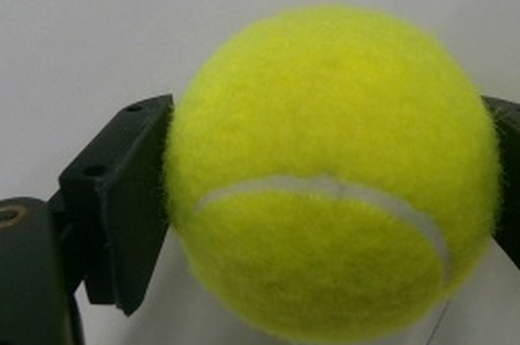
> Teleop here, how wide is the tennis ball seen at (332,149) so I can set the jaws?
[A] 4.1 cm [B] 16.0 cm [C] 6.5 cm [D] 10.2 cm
C
